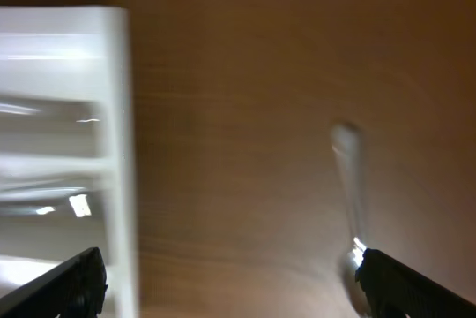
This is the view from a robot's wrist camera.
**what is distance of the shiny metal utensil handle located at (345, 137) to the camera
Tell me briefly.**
0.264m or so.

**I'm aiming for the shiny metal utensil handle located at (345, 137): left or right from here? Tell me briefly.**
Right, judging by the image.

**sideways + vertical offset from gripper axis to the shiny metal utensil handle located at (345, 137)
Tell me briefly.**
You'd move 0.105m right and 0.021m down.

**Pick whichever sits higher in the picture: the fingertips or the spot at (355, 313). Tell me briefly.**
In the picture, the fingertips appear higher than the spot at (355, 313).

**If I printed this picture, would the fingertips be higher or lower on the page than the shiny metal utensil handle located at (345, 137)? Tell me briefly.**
The fingertips are lower in the picture.

